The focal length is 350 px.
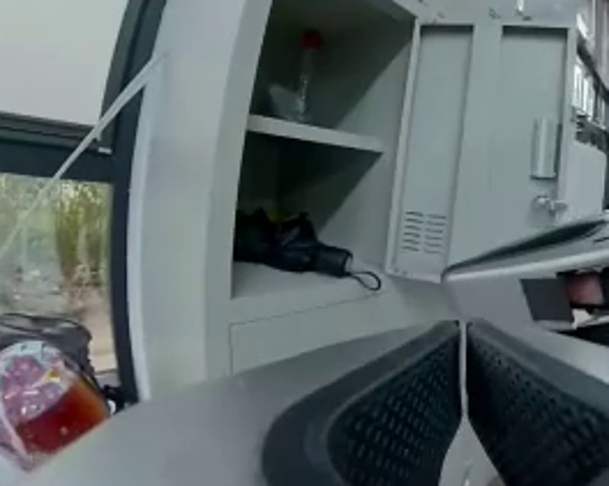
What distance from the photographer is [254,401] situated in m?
0.081

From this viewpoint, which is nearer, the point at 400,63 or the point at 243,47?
the point at 243,47

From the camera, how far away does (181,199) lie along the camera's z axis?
468 millimetres

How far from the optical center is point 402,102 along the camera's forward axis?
52.5 cm

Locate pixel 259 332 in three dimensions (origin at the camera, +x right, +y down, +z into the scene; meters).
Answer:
(-0.055, 0.107, 0.450)

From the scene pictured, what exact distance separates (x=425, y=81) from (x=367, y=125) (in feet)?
0.475

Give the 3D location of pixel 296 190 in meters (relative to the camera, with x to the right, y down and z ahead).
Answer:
(-0.020, -0.116, 0.804)

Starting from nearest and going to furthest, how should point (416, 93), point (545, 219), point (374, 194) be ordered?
point (545, 219), point (416, 93), point (374, 194)

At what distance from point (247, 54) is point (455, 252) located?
14.80 inches

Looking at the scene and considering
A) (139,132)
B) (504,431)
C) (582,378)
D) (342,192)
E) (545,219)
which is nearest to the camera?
(582,378)

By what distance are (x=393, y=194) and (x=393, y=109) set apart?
0.497 ft

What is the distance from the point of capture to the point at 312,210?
752 millimetres

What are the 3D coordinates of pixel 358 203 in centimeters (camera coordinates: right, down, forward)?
(9.4, -6.8, 62.8)

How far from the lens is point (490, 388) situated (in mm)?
91

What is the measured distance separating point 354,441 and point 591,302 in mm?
110

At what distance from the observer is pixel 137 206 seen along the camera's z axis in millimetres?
937

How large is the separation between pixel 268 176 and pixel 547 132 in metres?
0.622

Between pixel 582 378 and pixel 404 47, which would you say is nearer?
pixel 582 378

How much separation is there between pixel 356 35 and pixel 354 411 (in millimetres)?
698

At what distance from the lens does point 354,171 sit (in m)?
0.634

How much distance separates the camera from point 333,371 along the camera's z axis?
0.089 meters

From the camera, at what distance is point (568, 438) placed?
0.060 meters

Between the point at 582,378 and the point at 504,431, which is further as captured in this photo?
the point at 504,431
